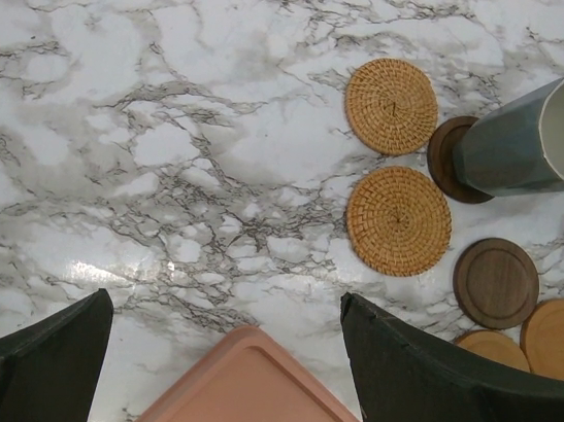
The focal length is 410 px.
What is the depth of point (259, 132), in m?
0.381
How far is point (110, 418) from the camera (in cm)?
33.9
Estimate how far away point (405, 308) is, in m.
0.383
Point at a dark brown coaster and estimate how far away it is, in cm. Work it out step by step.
Location: (495, 275)
Edge pixels: (496, 239), (496, 328)
Size in pixels = 328 − 239 = 89 px
True size ≈ 8.8 cm
Distance = focal length × true size / size in pixels = 410 × 8.8 / 89 = 40.5 cm
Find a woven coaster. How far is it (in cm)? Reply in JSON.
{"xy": [390, 97], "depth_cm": 39.7}
